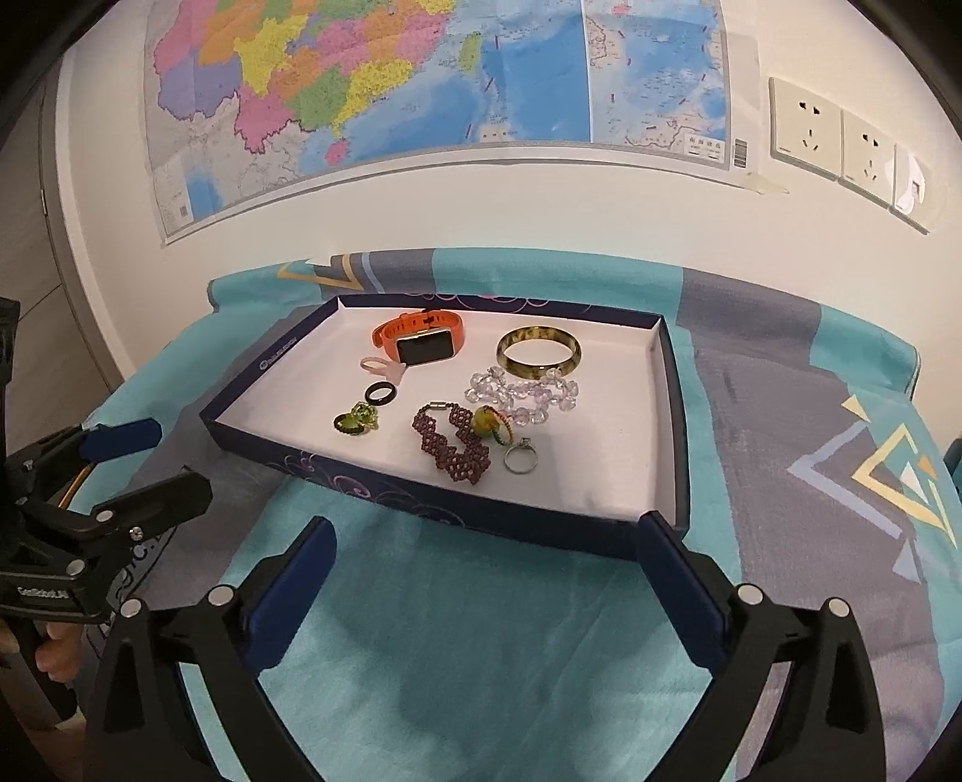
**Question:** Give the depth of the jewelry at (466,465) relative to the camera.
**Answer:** 19.2 centimeters

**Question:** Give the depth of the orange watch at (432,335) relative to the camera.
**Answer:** 26.0 centimeters

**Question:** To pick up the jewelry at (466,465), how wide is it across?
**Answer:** 2.9 centimeters

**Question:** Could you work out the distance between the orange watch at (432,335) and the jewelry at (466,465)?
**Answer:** 11.2 centimeters

